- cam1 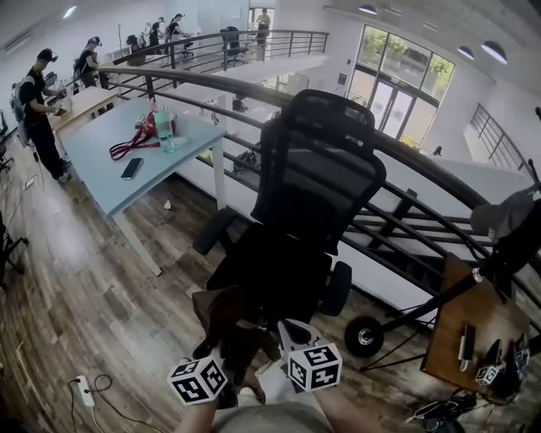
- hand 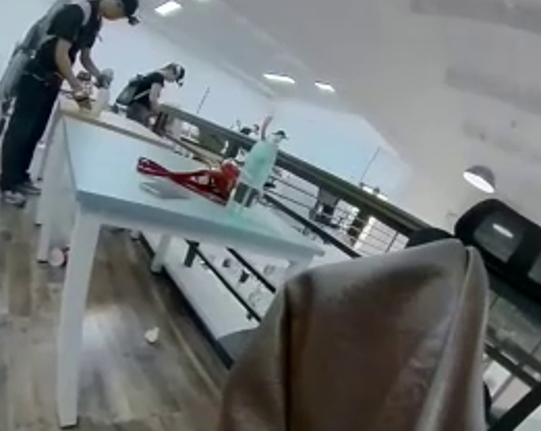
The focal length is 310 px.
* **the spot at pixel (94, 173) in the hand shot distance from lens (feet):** 2.6
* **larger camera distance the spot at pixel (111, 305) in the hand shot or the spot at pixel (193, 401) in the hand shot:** spot at pixel (111, 305) in the hand shot
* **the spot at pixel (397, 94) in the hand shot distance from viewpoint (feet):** 13.9
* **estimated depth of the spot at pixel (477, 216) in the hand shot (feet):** 2.1
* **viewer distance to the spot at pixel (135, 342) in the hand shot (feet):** 4.3
